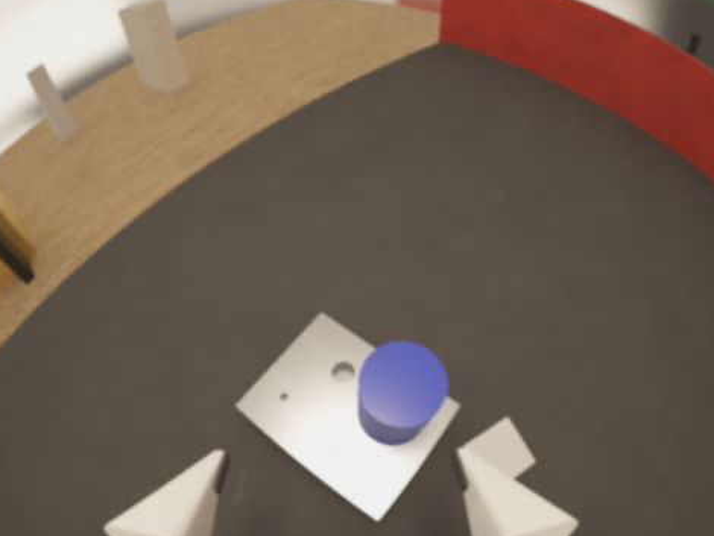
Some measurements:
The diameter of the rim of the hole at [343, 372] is 1.5 centimetres.
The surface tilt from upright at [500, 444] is 90°.
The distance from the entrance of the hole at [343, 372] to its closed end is 1.6 centimetres.
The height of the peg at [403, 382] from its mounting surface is 5.3 centimetres.
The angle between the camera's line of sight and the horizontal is 53°.
